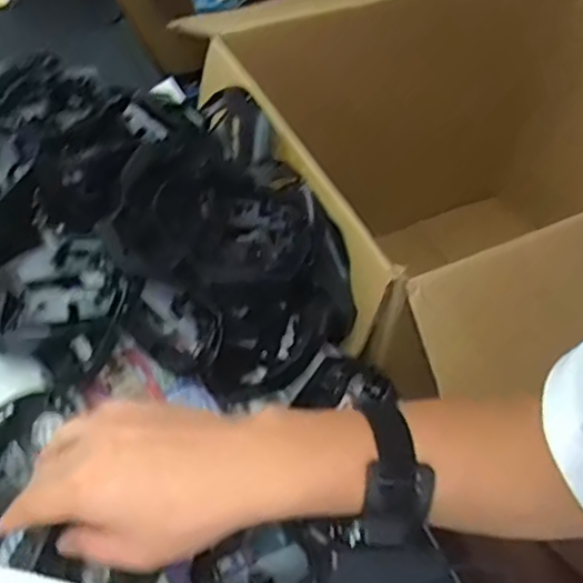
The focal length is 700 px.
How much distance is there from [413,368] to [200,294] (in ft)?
0.656

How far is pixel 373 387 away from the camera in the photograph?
0.506 m

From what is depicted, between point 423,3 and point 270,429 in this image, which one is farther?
point 423,3

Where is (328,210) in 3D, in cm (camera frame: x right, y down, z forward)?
(2.9, -6.5, 55.8)

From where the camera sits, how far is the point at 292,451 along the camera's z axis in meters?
0.346

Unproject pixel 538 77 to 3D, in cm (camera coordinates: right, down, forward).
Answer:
(37.8, -32.8, 106.6)

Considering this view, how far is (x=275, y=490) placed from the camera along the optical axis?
1.133 feet

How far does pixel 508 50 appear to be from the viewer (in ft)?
3.504

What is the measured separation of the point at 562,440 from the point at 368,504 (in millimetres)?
126

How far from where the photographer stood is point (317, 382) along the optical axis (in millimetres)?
492

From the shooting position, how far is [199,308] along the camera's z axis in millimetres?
472

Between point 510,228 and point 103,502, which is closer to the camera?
point 103,502

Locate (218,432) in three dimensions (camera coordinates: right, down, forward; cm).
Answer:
(-3.7, 7.2, 35.6)

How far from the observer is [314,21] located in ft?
4.513

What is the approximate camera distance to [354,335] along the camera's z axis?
0.551 metres

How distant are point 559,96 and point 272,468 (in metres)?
0.921

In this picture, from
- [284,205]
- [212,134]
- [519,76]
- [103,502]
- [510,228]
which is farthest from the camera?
[510,228]

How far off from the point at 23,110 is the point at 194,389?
0.280 m

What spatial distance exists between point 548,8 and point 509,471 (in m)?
0.763

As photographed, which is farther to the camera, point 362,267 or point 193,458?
point 362,267

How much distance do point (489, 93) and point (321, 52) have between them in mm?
385

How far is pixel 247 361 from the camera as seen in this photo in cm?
52.0

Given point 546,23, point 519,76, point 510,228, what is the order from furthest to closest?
point 510,228
point 519,76
point 546,23
